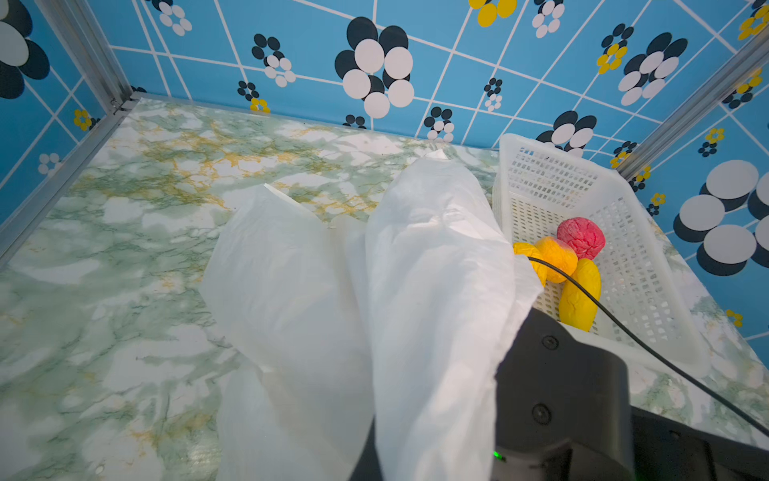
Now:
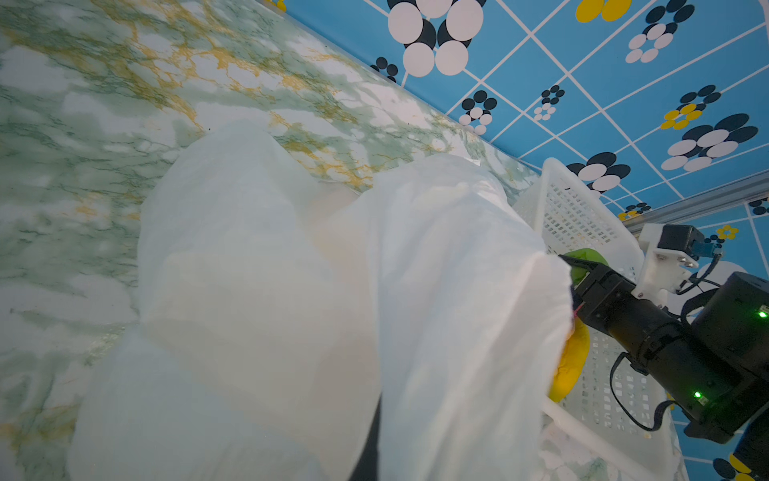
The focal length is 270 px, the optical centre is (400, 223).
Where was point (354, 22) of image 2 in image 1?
[319, 99]
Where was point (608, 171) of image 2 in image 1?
[577, 127]
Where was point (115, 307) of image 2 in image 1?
[198, 342]
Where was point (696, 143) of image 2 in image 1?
[639, 72]
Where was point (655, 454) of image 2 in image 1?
[689, 348]
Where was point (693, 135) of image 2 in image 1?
[633, 67]
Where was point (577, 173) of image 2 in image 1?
[549, 140]
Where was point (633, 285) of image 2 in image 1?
moved
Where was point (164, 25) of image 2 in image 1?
[191, 152]
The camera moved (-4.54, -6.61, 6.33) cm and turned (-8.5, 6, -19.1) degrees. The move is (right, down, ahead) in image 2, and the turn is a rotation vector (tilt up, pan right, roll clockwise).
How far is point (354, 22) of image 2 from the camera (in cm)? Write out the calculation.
Match in image 1: (319, 99)
Lens distortion: small, but non-square pixels can throw off triangulation
Estimated depth ~ 42.9 cm
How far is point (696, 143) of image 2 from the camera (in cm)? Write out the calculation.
Match in image 1: (639, 72)
Lens distortion: small, but non-square pixels can throw off triangulation
Estimated depth ~ 52.7 cm
